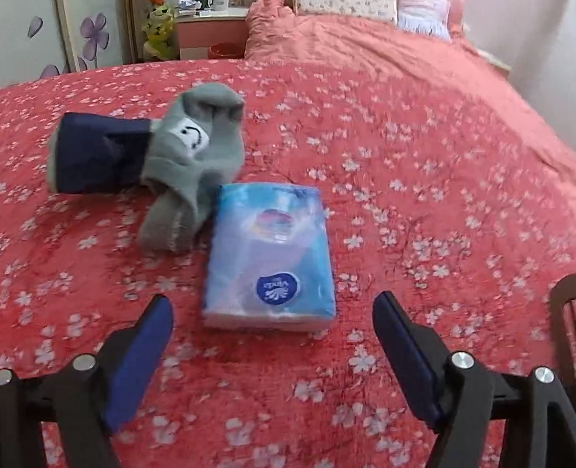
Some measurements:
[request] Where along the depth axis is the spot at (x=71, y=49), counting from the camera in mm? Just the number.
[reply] 1027
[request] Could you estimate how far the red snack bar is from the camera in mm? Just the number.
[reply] not in this picture
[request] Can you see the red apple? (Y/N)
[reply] N
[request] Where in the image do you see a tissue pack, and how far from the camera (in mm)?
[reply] (x=272, y=256), 134 mm
